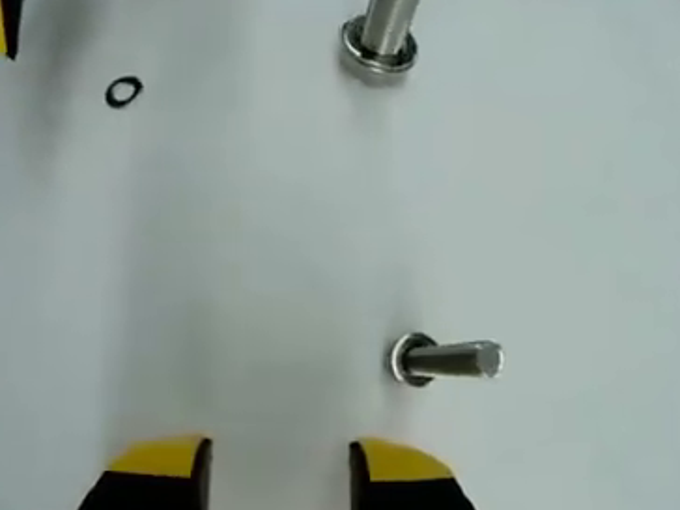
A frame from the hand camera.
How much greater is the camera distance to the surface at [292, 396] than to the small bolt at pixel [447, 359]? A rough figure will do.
0.03m
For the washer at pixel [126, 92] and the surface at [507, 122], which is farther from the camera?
the surface at [507, 122]
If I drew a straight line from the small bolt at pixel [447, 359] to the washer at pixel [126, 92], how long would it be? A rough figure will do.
0.17m
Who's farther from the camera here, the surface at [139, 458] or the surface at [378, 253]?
the surface at [378, 253]
